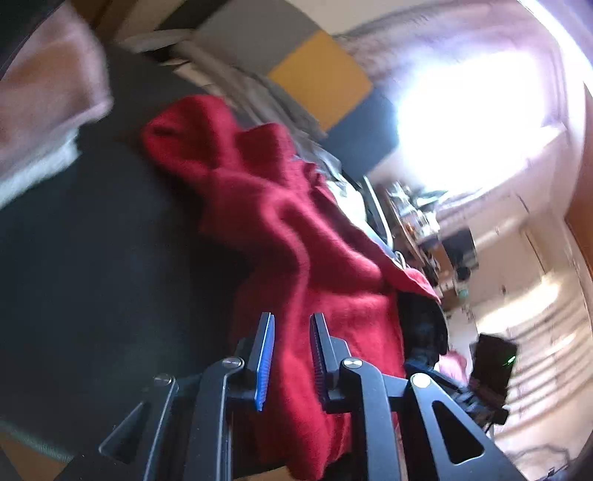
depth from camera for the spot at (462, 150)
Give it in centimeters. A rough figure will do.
114 cm
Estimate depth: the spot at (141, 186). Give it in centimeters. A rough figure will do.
17 cm
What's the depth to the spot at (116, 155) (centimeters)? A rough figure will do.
16 cm
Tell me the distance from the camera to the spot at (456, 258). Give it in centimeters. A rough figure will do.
219 cm
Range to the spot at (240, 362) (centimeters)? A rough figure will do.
8 cm
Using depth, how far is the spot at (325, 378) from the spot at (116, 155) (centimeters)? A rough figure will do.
25 cm
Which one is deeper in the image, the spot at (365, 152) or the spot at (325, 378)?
the spot at (365, 152)
